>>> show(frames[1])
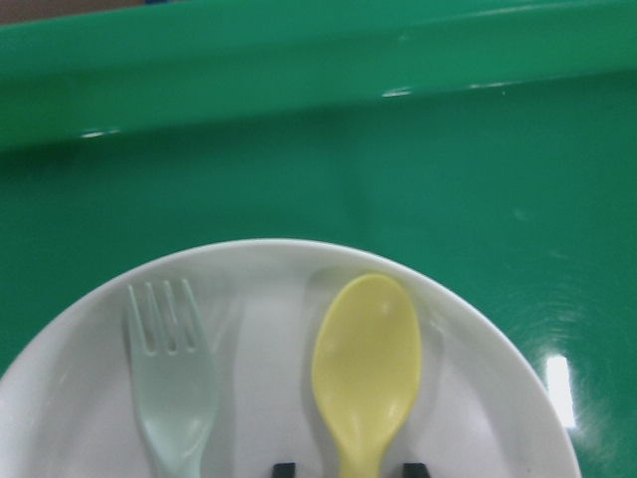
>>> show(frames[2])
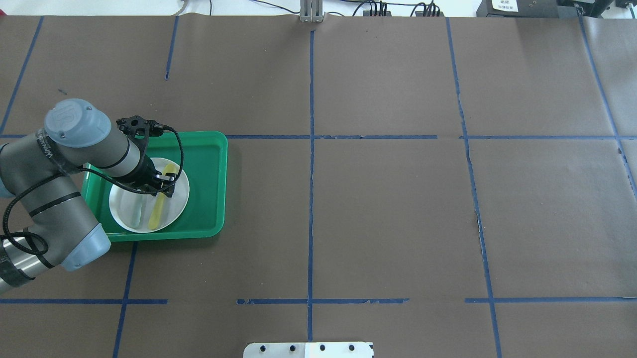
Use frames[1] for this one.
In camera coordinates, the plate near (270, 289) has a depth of 146 mm.
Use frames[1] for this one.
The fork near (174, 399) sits 143 mm from the camera.
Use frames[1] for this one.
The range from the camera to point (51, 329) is 130 mm.
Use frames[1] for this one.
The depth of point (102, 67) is 120 mm.
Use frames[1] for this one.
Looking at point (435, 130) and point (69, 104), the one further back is point (435, 130).
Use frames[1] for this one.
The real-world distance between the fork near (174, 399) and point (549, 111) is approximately 154 mm.
